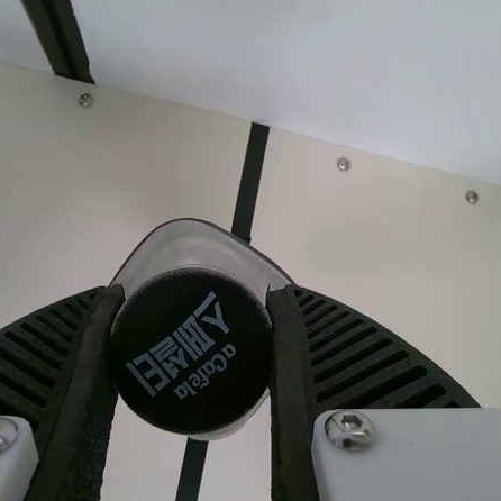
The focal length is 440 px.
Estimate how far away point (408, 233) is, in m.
0.43
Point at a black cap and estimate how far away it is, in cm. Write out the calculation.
Pixel: (189, 356)
Endpoints: (190, 267), (190, 434)
Size in the image = 434 - 267 = 167 px
Actual size ≈ 3.8 cm
Depth = focal length * actual size / size in the image = 440 * 3.8 / 167 = 10.0 cm
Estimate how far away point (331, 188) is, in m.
0.43
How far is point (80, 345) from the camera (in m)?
0.09
